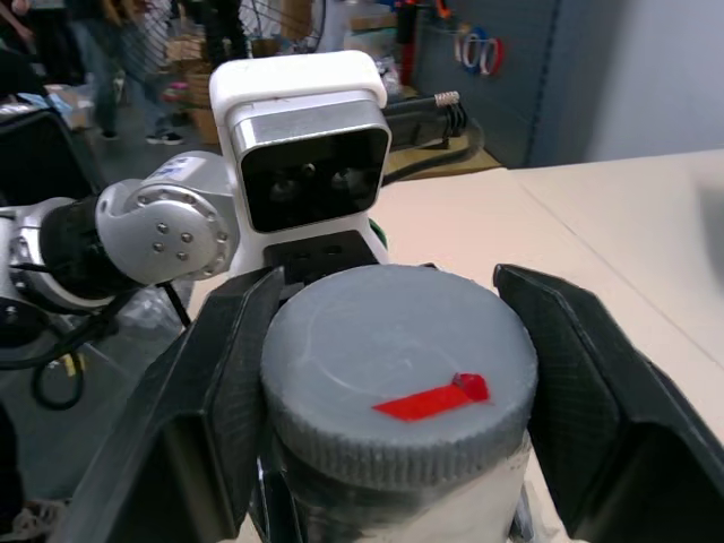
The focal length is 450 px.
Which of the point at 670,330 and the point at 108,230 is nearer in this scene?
the point at 108,230

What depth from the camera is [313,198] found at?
134 millimetres

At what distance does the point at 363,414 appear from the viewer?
6.6 cm

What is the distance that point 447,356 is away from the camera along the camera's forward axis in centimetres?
7.4

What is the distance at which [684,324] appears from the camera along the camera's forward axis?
0.359m

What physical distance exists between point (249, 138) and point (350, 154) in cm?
2.8

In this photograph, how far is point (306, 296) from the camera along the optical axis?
90 mm

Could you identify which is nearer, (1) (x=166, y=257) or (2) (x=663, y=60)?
(1) (x=166, y=257)

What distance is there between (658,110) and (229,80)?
3.340 ft

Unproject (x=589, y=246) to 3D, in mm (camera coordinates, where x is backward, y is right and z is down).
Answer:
(-462, 247, -21)

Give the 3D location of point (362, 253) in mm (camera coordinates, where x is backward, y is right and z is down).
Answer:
(-145, 3, -4)

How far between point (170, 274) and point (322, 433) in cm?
18.5

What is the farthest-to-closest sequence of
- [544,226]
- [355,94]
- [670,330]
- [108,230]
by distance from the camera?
[544,226], [670,330], [108,230], [355,94]

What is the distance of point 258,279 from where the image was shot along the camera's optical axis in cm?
8.4

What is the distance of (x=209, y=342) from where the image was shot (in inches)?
2.56

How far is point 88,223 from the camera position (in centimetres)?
22.3

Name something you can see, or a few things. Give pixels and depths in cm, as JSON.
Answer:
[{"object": "grey lid", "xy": [399, 386], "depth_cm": 6.9}]

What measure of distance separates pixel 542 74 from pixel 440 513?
3.344 ft
